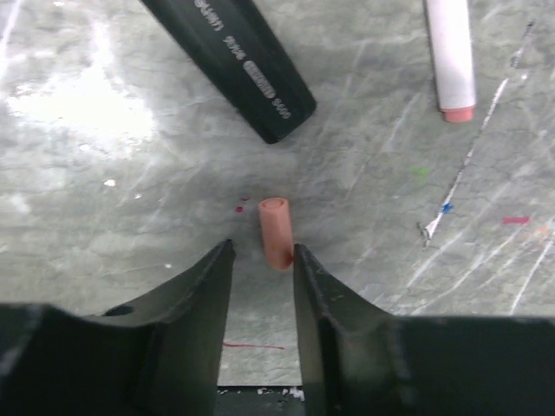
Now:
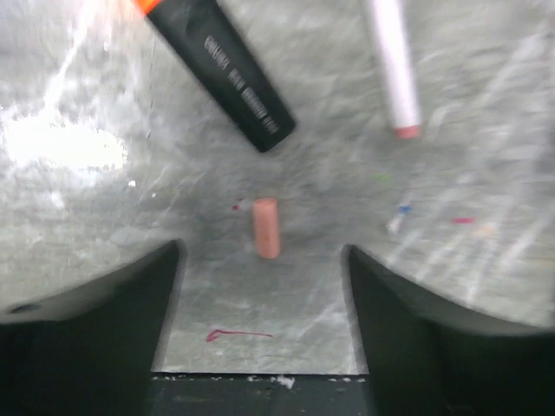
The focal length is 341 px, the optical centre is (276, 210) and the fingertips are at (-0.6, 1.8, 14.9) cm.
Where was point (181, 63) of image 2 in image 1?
[161, 27]
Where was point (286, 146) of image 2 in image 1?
[301, 134]
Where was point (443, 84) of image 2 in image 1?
[508, 50]
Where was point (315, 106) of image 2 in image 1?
[339, 81]
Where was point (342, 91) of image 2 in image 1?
[375, 61]
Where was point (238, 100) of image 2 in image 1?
[238, 77]
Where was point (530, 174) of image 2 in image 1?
out of view
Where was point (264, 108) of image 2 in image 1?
[272, 88]
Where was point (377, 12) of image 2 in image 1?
out of view
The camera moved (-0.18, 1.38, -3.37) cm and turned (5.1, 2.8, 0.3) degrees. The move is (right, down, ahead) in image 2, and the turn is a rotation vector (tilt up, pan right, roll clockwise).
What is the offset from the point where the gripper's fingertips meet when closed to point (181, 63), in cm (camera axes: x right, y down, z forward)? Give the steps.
In image 1: (161, 27)
Lens distortion: small
With the camera's turn undone = (161, 27) rotated by (-5.1, -2.8, -0.3) degrees = (147, 62)
Shift in x = 147 − 181 = -34 px
Pixels from centre = 147 − 276 = -129 px
Depth = (focal length × move right − pixels from centre × move ahead) / shift = (341 × (-0.18) − (-129) × (-3.37)) / (-34) = (-61.38 − 434.73) / (-34) = -496.11 / (-34) = 14.6 cm
Right of the camera = (x − centre x) × depth / focal length = (181 − 276) × 14.6 / 341 = -4.1 cm
Down from the camera = (y − centre y) × depth / focal length = (63 − 210) × 14.6 / 341 = -6.3 cm
Offset = (right, down, depth) − fingertips = (-4.1, -6.3, 14.6) − (-0.6, 1.8, 14.9) = (-3.5, -8.1, -0.3) cm
If I closed now, would that point be between the fingertips? no
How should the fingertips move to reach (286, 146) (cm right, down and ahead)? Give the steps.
In image 1: (301, 134)
Lens distortion: small
With the camera's turn undone = (301, 134) rotated by (-5.1, -2.8, -0.3) degrees = (284, 165)
Shift in y = 165 − 146 = 19 px
Pixels from centre = 165 − 210 = -45 px
Depth = (focal length × move down − pixels from centre × move ahead) / shift = (341 × 1.38 − (-45) × (-3.37)) / 19 = (470.58 − 151.65) / 19 = 318.93 / 19 = 16.8 cm
Right of the camera = (x − centre x) × depth / focal length = (286 − 276) × 16.8 / 341 = 0.5 cm
Down from the camera = (y − centre y) × depth / focal length = (146 − 210) × 16.8 / 341 = -3.2 cm
Offset = (right, down, depth) − fingertips = (0.5, -3.2, 16.8) − (-0.6, 1.8, 14.9) = (1.1, -5.0, 1.9) cm
If I closed now, would that point be between the fingertips? no
